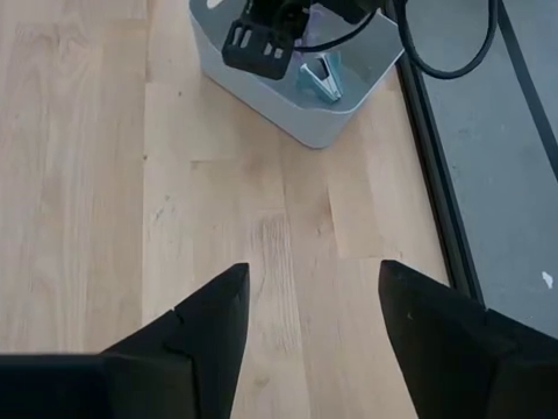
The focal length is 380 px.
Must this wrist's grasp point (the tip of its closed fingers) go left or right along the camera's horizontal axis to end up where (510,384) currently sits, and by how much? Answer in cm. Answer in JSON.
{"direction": "right", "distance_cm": 2.4}

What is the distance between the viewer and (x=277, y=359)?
335 millimetres

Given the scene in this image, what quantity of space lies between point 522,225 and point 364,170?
127.9 centimetres

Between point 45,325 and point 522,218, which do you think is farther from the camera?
point 522,218

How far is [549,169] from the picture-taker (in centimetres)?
150.7

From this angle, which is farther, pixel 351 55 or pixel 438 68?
pixel 438 68

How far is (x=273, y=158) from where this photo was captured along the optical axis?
40.3 centimetres

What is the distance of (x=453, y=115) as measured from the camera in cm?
153.1

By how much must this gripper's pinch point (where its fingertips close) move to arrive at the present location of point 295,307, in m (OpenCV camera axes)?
(0.006, 0.073, 0.244)

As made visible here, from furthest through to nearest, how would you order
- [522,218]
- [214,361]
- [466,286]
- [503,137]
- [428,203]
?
[503,137] → [522,218] → [428,203] → [466,286] → [214,361]

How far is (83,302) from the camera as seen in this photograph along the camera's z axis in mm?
327

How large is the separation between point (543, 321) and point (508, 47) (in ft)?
4.005

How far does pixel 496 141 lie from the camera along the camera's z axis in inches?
59.73

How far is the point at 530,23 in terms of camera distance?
180.0cm

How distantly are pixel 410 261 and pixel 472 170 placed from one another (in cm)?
124.3

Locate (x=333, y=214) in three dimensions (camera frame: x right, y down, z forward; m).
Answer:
(0.056, 0.006, 0.391)

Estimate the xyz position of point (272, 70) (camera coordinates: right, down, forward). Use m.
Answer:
(-0.005, -0.114, 0.310)

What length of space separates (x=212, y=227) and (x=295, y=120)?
0.135m

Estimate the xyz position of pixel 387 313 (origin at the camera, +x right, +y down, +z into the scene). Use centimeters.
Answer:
(2.9, 2.8, 9.9)

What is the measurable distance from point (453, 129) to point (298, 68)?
1.265 m

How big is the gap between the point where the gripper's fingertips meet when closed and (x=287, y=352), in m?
0.253

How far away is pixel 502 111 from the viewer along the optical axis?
1.580m

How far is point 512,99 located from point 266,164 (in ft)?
5.351

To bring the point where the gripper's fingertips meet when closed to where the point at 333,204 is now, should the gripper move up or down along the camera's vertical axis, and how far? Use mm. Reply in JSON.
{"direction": "up", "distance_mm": 25}

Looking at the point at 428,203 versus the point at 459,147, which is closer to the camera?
the point at 428,203

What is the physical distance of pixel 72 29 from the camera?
424 millimetres

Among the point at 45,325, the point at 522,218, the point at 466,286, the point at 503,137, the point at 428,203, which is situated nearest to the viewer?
the point at 45,325
